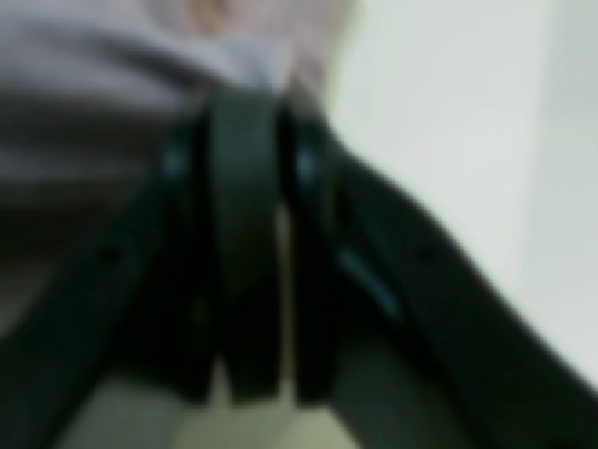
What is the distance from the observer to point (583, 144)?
312 millimetres

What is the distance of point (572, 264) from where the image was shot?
298 millimetres

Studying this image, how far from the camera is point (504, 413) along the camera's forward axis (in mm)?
63

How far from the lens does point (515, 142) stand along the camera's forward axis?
30.5cm

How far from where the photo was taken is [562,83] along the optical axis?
31.6 centimetres

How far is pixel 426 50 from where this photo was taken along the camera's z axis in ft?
0.999

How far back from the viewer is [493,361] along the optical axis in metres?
0.068

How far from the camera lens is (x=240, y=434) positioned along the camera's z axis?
25.5 centimetres
